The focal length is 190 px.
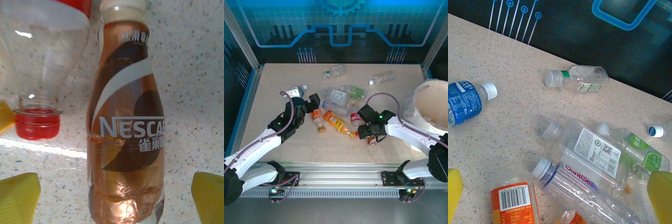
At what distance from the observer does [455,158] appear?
0.912 ft

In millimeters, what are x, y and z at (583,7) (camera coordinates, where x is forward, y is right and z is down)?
(455, 56, -254)

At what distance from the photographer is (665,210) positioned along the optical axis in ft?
0.271

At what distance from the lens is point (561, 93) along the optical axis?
0.465 metres

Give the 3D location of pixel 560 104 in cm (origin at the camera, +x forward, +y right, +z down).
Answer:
(44.0, 0.0, -1.7)

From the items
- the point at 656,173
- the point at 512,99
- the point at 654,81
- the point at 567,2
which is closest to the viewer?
the point at 656,173

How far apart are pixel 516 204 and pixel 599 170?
0.490ft

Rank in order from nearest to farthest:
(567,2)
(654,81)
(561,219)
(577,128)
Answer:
(561,219)
(577,128)
(567,2)
(654,81)

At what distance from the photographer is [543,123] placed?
387 millimetres

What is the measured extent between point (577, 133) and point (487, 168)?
160mm

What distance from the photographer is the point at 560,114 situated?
423mm

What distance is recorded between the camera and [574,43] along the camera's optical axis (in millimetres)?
528

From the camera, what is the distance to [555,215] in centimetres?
29.4

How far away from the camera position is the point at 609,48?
538 millimetres

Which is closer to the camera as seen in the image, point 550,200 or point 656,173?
point 656,173

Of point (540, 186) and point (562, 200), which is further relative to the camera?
point (540, 186)

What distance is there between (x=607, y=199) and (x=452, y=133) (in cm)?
26.6

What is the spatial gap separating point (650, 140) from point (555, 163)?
309 millimetres

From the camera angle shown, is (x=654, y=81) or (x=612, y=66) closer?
(x=612, y=66)

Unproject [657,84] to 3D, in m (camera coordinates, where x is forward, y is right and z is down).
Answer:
(0.635, 0.323, -0.092)

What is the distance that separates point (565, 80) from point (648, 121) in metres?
0.283

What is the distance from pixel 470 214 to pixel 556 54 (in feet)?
1.468

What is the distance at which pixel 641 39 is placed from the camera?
0.517 meters
